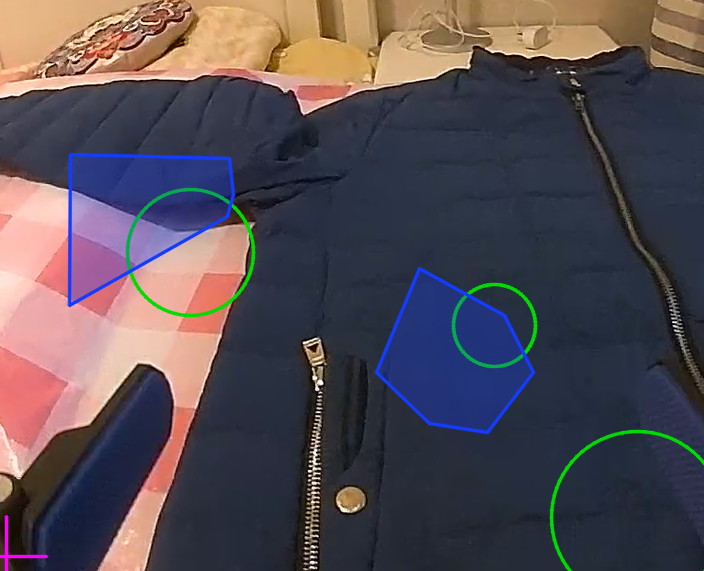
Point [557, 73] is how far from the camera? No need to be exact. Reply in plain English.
Point [557, 73] sits about 54 cm away.
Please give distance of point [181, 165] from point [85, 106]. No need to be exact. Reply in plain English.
~15 cm
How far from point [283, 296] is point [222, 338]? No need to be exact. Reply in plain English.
Roughly 5 cm in a straight line.
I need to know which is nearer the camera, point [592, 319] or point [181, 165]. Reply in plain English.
It's point [592, 319].
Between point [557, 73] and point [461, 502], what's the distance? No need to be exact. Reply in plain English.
approx 47 cm
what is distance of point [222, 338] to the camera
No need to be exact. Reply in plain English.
Around 32 cm.
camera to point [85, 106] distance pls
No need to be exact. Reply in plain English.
I'd estimate 48 cm.
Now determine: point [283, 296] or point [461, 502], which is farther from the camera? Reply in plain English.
That would be point [283, 296].
